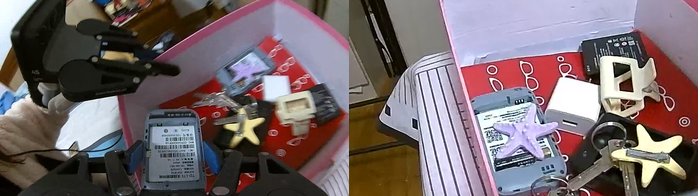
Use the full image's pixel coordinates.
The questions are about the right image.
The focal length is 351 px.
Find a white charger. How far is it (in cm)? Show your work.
Position in the image: (572, 112)
Opposite edges: (549, 99), (599, 114)
Apparent size = √((599 - 549)² + (114 - 99)²) = 52 px
Physical size ≈ 4.3 cm
Depth = focal length · physical size / apparent size = 351 · 4.3 / 52 = 29.0 cm
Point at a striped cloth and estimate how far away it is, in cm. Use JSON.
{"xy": [437, 128], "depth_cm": 32.2}
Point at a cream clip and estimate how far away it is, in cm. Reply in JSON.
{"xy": [626, 84], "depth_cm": 28.9}
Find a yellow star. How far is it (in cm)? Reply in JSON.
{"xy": [654, 157], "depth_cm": 22.5}
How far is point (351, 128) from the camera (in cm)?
124.6
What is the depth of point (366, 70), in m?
1.22
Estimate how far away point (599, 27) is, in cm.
34.9
